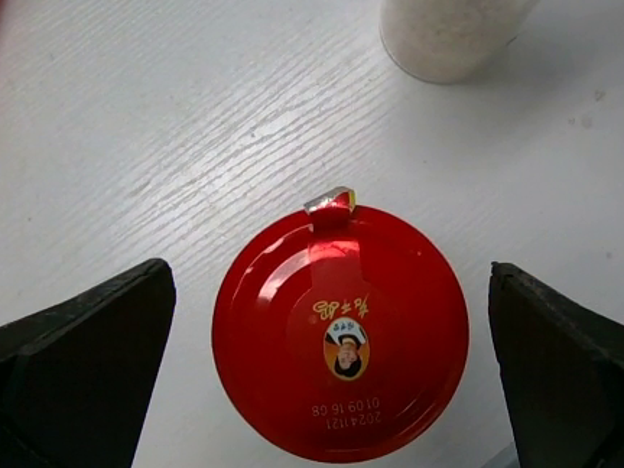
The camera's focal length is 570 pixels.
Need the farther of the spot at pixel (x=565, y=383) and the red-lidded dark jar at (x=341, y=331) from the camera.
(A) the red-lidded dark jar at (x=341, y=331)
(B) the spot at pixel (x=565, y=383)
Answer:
A
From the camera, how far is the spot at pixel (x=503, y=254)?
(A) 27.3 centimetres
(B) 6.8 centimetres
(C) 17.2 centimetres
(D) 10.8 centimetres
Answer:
A
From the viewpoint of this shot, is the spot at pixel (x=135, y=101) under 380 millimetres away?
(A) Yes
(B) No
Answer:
A
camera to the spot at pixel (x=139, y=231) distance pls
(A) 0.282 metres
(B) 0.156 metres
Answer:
A
